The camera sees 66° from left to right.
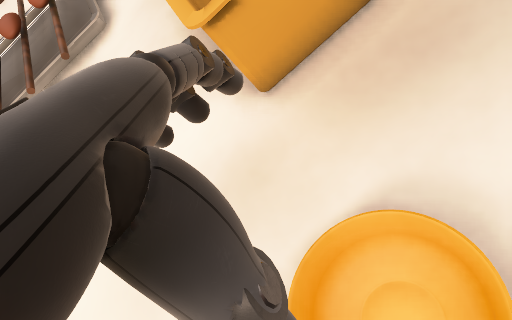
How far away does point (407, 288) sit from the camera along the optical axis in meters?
0.289

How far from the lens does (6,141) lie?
0.227 feet

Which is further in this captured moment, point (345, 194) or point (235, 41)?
point (235, 41)

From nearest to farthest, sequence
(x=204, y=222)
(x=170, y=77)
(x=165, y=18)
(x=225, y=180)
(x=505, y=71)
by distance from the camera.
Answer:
(x=204, y=222) < (x=170, y=77) < (x=505, y=71) < (x=225, y=180) < (x=165, y=18)

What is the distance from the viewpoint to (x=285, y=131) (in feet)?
1.377

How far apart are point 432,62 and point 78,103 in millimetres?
352

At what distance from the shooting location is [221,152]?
1.494ft

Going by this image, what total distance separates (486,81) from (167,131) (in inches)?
10.63

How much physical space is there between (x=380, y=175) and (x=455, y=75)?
0.363 feet

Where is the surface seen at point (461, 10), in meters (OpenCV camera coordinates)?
(0.193, -0.141, 0.371)

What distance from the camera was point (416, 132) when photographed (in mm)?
343

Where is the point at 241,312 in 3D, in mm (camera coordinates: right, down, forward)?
(-4, 38, 98)

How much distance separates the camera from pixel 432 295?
0.279 m

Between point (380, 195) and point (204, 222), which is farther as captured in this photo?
point (380, 195)

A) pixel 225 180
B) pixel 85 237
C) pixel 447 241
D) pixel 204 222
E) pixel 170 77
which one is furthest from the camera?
pixel 225 180

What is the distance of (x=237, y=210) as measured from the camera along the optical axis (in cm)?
40.8

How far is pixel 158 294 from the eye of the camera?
0.091 meters

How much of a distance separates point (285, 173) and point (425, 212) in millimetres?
137

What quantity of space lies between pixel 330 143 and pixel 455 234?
15.9 cm

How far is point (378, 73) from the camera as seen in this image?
0.390 metres

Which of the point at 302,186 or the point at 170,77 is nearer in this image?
the point at 170,77

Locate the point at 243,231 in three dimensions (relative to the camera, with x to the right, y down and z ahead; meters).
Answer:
(-0.003, 0.018, 0.102)
